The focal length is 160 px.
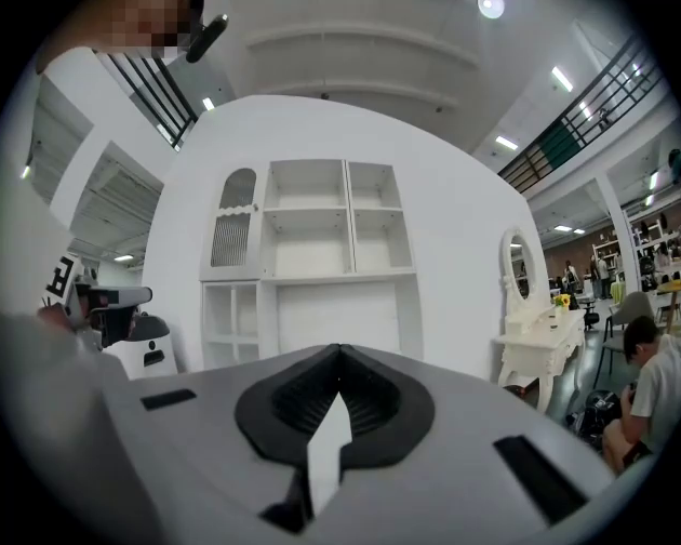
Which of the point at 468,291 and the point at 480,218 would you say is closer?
the point at 468,291

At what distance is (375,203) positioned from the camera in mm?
1019

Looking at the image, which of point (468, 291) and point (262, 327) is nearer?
point (262, 327)

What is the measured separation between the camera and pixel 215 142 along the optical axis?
3.618 feet

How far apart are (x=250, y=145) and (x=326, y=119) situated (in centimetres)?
73.3

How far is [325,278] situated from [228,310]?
1.906 ft

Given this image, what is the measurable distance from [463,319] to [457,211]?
79.5 centimetres

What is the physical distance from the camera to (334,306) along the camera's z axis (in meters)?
0.91

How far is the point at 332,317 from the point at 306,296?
0.19 meters

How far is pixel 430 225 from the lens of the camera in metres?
0.99

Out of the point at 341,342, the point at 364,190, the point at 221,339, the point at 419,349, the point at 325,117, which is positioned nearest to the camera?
the point at 221,339

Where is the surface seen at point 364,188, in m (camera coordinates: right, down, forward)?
(0.163, -0.565, 1.012)

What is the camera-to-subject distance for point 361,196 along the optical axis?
3.350ft

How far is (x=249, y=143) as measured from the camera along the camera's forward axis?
42.53 inches

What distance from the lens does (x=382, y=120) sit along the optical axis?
1.20 m

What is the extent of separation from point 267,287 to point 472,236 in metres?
1.41

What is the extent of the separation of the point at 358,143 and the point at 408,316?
52.46 inches

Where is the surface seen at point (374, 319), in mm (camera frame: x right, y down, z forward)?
(197, 275, 916)

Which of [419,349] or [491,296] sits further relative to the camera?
[491,296]

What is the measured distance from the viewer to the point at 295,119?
1.15 metres

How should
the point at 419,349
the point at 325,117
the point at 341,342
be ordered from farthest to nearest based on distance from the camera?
1. the point at 325,117
2. the point at 341,342
3. the point at 419,349

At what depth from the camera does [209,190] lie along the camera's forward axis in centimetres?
100.1

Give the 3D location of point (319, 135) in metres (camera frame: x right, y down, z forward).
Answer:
(-0.180, -1.138, 1.105)
